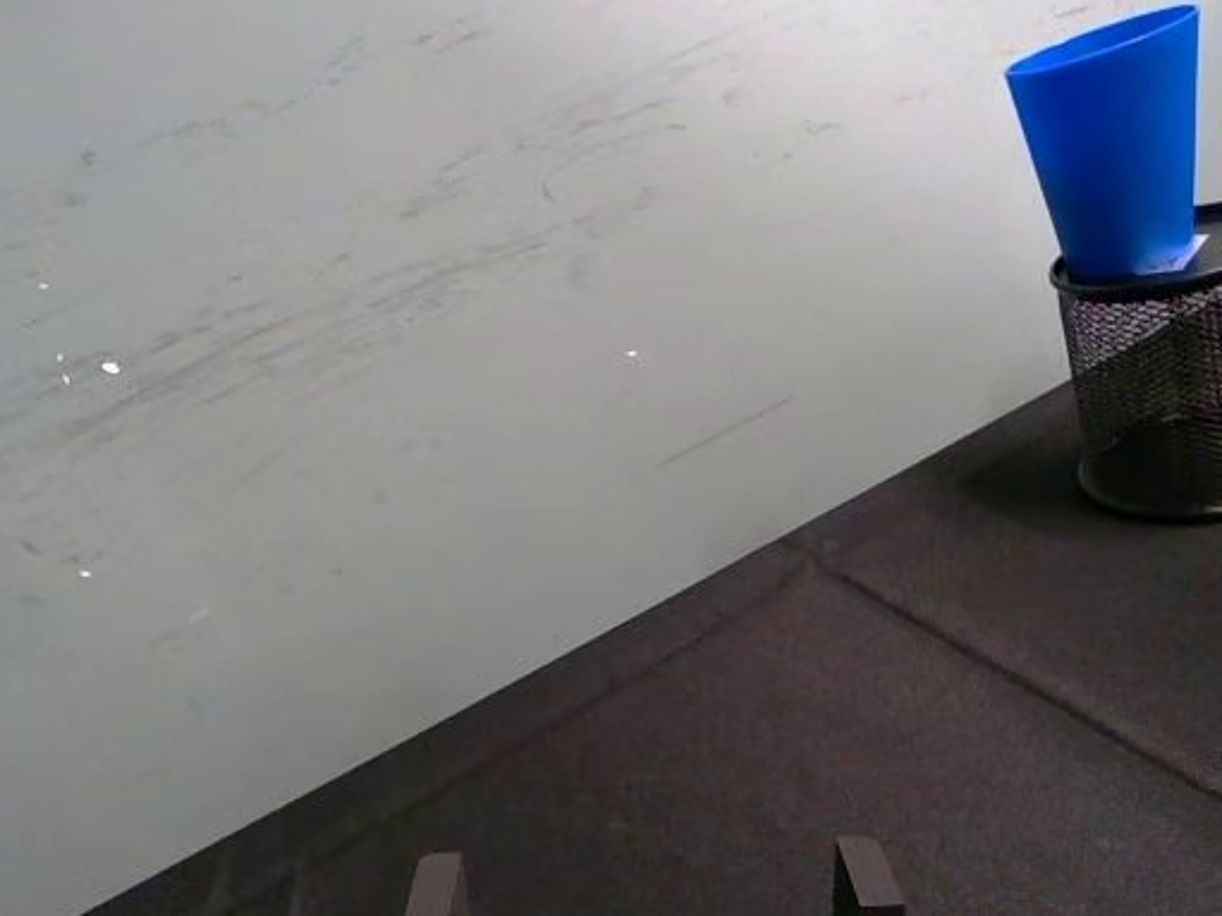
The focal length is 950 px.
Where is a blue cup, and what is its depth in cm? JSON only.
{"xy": [1106, 96], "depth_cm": 31.9}
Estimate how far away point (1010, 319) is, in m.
0.780
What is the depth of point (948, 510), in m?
0.429
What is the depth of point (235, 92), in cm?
56.4
